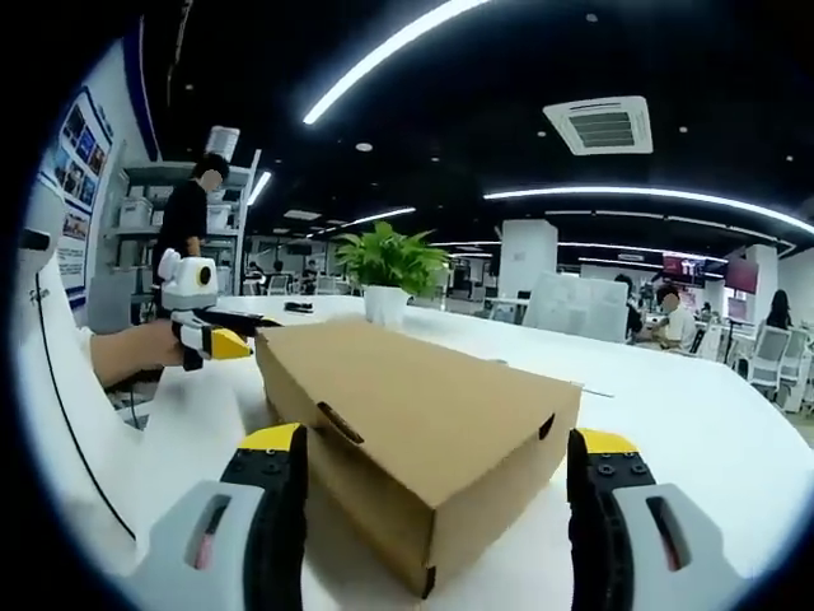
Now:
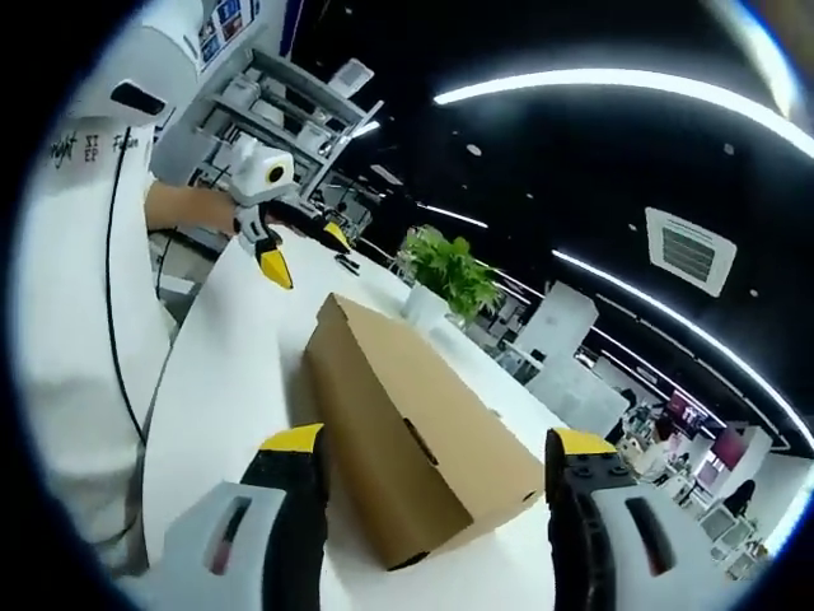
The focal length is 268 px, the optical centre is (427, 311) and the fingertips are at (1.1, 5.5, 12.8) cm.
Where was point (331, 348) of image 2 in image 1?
[279, 390]
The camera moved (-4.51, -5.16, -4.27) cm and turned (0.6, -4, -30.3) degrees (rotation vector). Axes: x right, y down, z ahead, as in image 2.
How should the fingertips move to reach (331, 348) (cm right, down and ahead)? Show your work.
Match in image 1: (279, 390)
Lens distortion: too large to triangulate
Depth ≈ 27.5 cm
Right of the camera ≈ -10.4 cm
Down from the camera ≈ 4.0 cm
From the fingertips = (right, down, depth) - fingertips = (-10.4, 4.0, 27.5) - (1.1, 5.5, 12.8) = (-11.5, -1.5, 14.7) cm
Would the fingertips close on that exact spot? no
